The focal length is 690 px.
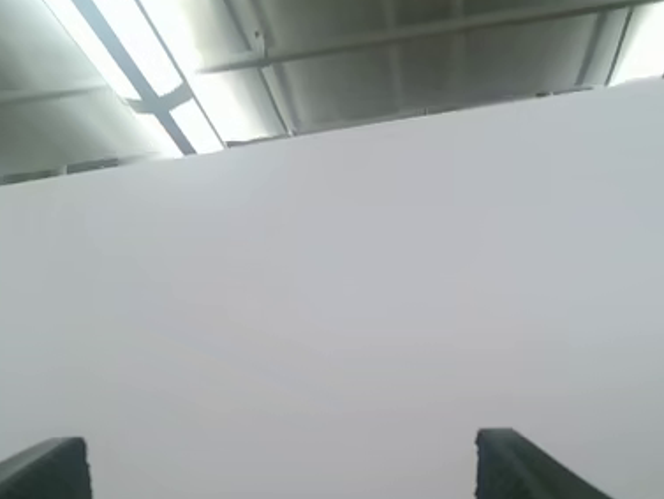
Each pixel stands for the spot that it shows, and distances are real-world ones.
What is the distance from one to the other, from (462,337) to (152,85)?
6.425 ft

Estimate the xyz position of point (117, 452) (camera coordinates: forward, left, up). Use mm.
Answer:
(568, 179, -170)

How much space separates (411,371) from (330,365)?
0.067 meters

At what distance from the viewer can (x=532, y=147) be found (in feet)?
1.965

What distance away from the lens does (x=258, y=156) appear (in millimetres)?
646

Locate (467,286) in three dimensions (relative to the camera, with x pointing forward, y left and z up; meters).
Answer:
(0.564, -0.112, -0.031)

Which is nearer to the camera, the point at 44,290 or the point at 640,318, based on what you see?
the point at 640,318

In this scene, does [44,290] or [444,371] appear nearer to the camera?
[444,371]

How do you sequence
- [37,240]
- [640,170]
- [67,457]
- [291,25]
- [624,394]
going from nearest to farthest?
[67,457]
[624,394]
[640,170]
[37,240]
[291,25]

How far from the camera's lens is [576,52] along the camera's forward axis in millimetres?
2574

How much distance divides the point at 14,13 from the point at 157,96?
19.16 inches

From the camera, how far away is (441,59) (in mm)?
2580

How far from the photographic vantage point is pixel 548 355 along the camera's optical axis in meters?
0.529

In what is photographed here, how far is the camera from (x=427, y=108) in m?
2.902

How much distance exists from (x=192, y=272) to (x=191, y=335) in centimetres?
5.8

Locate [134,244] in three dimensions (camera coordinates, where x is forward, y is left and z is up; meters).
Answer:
(0.634, 0.180, 0.004)

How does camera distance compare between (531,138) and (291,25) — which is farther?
(291,25)

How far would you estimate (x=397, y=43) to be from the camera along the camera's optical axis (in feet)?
8.112

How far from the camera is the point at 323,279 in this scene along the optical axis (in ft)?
1.934

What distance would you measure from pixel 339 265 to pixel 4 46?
7.138ft

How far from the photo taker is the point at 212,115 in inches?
111.06

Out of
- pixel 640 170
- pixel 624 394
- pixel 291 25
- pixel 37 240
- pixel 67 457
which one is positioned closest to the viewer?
pixel 67 457

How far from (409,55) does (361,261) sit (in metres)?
2.100
